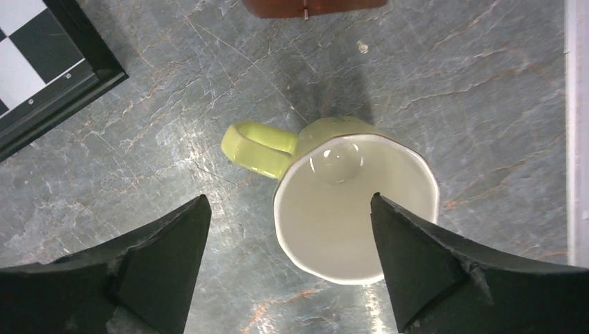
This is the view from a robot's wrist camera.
- relative to the black-and-white checkerboard at (42,58), is the yellow-green mug at (338,163) left or right in the picture?
[A] right
[B] left
- [A] right
- in the photo, does the yellow-green mug at (338,163) have to go down or up to get to the black-and-white checkerboard at (42,58)?
[A] down
[B] up
- [B] up
- moving the gripper 200 mm forward: do the fingertips end up short of the yellow-green mug at (338,163)?
[A] Yes
[B] No
- [B] No
- Would the fingertips stop short of being level with the black-and-white checkerboard at (42,58) if the gripper moved 200 mm the way it points?
[A] No
[B] Yes
- [A] No
